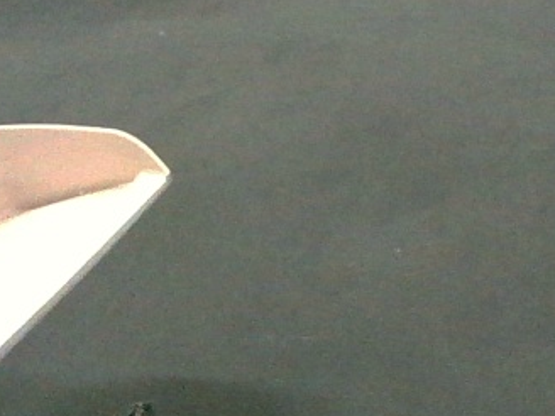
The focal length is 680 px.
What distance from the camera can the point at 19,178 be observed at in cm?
42.4

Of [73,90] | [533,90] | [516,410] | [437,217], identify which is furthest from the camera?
[73,90]

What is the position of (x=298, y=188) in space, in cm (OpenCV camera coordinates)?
(2.1, -1.8, 65.6)

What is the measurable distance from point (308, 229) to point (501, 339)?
20.8 cm

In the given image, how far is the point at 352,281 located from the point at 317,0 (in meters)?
0.694

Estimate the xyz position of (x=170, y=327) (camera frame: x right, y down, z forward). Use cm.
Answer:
(-7.9, 9.0, 51.8)

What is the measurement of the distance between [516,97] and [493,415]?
450 mm

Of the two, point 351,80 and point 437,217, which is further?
point 351,80

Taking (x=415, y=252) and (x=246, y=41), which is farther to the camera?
(x=246, y=41)

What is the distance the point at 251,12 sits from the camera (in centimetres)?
109.9

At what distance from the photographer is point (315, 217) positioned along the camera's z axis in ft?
1.993

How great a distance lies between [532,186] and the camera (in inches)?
23.29

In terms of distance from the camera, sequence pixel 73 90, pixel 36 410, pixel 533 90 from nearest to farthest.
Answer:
pixel 36 410 < pixel 533 90 < pixel 73 90

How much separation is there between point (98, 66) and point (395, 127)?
0.486 meters

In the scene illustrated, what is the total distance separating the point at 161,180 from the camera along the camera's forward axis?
39.3 cm

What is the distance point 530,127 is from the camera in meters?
0.677

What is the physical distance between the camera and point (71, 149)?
411 mm

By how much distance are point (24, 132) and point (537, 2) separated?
78.7cm

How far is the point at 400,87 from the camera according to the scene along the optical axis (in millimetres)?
808

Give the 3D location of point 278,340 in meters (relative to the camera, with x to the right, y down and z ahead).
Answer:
(0.001, 0.095, 0.482)

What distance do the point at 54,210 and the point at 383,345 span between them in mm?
226

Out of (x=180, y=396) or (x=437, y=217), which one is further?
(x=437, y=217)

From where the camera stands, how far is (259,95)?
2.796 ft
